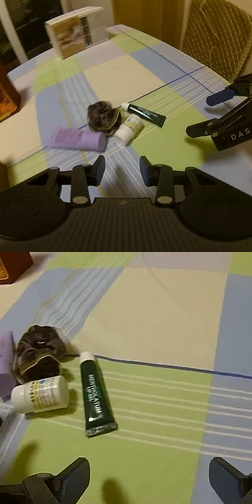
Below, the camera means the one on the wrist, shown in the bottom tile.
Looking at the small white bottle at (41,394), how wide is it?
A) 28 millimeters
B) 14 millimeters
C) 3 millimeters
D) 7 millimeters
A) 28 millimeters
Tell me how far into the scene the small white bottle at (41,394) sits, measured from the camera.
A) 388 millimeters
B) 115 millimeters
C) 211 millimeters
C) 211 millimeters
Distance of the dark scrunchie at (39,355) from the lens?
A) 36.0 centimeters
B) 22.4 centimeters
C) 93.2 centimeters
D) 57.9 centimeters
B) 22.4 centimeters
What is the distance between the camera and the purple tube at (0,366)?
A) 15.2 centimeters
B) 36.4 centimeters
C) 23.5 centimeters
C) 23.5 centimeters
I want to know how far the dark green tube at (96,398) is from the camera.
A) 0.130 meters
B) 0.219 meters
B) 0.219 meters
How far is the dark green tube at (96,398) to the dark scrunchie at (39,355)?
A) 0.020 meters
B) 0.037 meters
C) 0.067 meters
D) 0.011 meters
C) 0.067 meters
